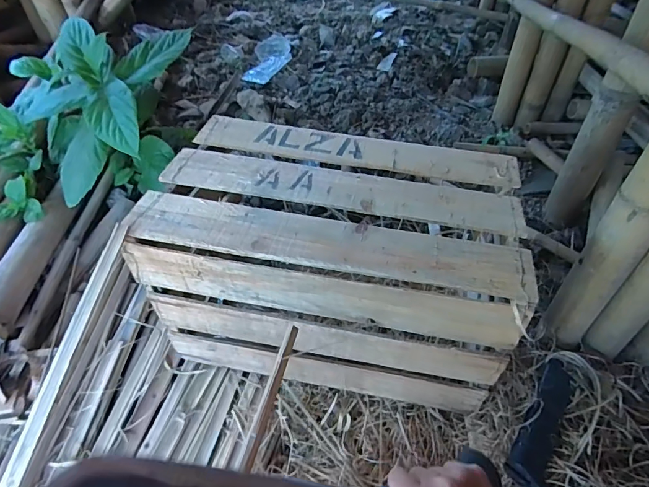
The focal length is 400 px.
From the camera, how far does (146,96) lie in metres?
1.163

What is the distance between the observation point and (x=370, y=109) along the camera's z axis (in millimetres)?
1531

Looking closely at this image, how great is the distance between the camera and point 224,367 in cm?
85.1

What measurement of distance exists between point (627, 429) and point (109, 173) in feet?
4.360

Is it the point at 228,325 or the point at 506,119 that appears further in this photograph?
the point at 506,119

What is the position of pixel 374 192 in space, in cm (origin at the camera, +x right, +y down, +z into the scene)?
(8.2, -8.3, 65.0)

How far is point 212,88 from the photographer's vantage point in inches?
63.82

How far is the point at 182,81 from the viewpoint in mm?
1624

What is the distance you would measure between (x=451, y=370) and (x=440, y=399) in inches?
3.43

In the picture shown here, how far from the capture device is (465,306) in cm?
51.7

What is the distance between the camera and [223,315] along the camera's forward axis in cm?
68.5

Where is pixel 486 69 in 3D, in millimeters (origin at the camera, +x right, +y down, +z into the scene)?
(670, -718, 1642)

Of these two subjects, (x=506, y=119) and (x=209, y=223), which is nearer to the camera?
(x=209, y=223)

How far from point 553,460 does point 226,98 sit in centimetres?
142.0

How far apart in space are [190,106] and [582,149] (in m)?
1.297

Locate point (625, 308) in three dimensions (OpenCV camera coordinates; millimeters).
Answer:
(583, 125, 757)

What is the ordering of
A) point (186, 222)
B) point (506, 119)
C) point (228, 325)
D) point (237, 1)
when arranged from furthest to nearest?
point (237, 1), point (506, 119), point (228, 325), point (186, 222)

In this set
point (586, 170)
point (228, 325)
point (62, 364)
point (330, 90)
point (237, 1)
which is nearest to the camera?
point (62, 364)

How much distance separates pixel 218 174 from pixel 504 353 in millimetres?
532

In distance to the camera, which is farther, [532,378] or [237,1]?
[237,1]

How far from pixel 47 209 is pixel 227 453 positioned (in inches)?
27.17

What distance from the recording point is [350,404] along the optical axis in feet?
2.621

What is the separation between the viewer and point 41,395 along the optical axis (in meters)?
0.509
